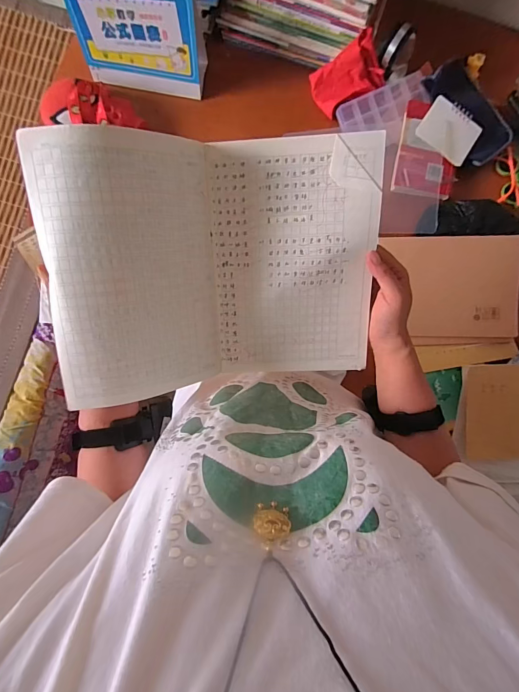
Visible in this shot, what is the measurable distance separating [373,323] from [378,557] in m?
0.272

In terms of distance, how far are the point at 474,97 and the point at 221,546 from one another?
2.810 feet

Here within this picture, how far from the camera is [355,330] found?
0.435 metres

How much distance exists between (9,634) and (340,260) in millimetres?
398

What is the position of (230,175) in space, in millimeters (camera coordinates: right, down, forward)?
(-31, -181, 388)

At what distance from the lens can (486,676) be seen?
0.162 meters

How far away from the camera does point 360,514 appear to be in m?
0.230

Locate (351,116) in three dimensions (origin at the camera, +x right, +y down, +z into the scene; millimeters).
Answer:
(171, -425, 680)

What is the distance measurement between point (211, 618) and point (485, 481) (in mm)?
303

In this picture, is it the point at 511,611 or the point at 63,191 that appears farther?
the point at 63,191

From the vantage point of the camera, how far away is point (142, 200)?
0.342 m

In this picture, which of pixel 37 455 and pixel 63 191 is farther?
pixel 37 455

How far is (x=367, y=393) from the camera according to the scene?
1.596ft

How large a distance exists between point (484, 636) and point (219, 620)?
0.135 m

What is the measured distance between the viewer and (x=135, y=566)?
0.678ft

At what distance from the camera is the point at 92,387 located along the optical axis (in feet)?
1.188

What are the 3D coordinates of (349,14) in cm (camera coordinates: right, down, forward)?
(14.9, -55.0, 61.6)

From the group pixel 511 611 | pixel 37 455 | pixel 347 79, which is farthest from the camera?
pixel 37 455

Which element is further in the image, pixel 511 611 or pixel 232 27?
pixel 232 27

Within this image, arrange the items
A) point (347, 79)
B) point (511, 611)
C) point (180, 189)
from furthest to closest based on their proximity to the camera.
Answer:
point (347, 79), point (180, 189), point (511, 611)

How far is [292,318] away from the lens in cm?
42.7

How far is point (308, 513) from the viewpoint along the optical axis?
23.8 cm

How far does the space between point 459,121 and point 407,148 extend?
9.7 centimetres
